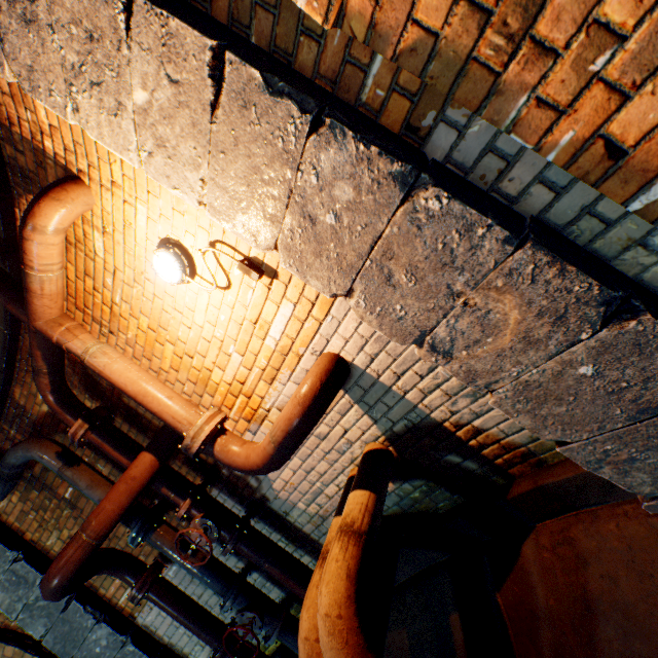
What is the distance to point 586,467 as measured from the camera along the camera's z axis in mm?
1438

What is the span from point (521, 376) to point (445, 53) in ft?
3.65

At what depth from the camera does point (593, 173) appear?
0.88 metres

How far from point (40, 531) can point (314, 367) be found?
4375mm

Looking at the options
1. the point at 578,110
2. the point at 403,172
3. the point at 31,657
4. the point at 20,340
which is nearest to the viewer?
the point at 578,110

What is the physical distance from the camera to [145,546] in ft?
12.0

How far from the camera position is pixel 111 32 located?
3.96 feet

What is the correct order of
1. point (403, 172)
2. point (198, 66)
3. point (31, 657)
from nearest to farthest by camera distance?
point (403, 172)
point (198, 66)
point (31, 657)

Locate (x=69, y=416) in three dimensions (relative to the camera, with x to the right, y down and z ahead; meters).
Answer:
(-2.33, 0.79, 2.95)

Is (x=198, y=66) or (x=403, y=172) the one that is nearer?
(x=403, y=172)

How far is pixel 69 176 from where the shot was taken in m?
2.09

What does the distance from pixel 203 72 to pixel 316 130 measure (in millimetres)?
452

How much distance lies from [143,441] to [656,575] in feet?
12.3

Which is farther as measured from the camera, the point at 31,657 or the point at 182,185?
the point at 31,657

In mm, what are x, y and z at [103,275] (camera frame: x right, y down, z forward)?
(-1739, -416, 2535)

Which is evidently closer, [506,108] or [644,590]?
[506,108]

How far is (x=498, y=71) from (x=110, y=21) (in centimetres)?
134

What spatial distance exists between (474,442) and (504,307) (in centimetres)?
109

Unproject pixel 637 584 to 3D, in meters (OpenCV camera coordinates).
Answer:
(1.34, 1.10, 1.42)

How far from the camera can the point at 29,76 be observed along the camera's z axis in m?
1.54

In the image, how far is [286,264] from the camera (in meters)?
1.52

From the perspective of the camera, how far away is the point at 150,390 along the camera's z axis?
7.75 feet

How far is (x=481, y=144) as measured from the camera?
1055 mm
